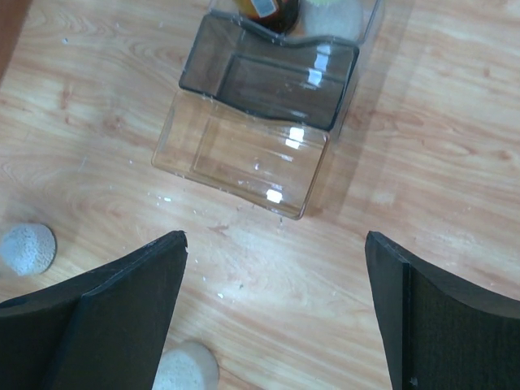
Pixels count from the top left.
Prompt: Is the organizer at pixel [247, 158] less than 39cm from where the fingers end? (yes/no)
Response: yes

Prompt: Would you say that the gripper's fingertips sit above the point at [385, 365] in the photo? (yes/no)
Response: yes

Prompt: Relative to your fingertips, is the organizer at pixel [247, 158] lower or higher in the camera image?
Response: higher

